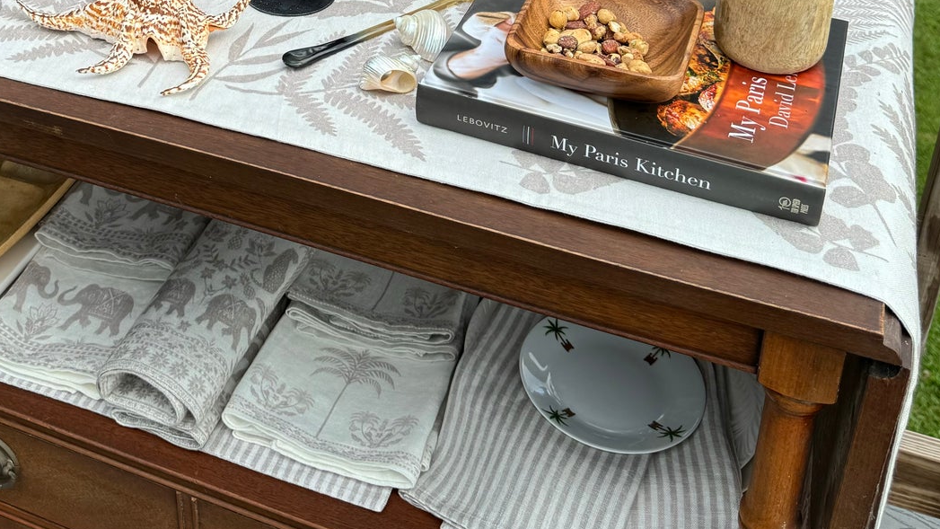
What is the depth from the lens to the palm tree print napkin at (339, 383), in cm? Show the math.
Opposite edges: (245, 372), (434, 426)
Real span across the line of sight: about 19.0 cm
Span in the image = sqrt((434 - 245)^2 + (426 - 372)^2) = 197 px
Focal length: about 1160 px
Distance from the camera = focal length * real span / span in the image = 1160 * 19.0 / 197 = 111.9 cm
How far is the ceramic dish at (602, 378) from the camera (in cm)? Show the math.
Opposite edges: (519, 369), (703, 417)
Real span across the line of sight: about 18.8 cm
Span in the image = sqrt((703 - 519)^2 + (417 - 369)^2) = 190 px
Distance from the camera = focal length * real span / span in the image = 1160 * 18.8 / 190 = 114.8 cm
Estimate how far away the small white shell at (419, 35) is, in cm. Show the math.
Opposite edges: (397, 18), (441, 50)
Real span across the line of sight: about 4.7 cm
Span in the image = sqrt((441 - 397)^2 + (50 - 18)^2) = 54 px
Distance from the camera = focal length * real span / span in the image = 1160 * 4.7 / 54 = 101.0 cm
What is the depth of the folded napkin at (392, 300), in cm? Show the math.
Opposite edges: (296, 277), (463, 325)
Real span across the line of sight: about 18.6 cm
Span in the image = sqrt((463 - 296)^2 + (325 - 277)^2) = 174 px
Distance from the camera = focal length * real span / span in the image = 1160 * 18.6 / 174 = 124.0 cm
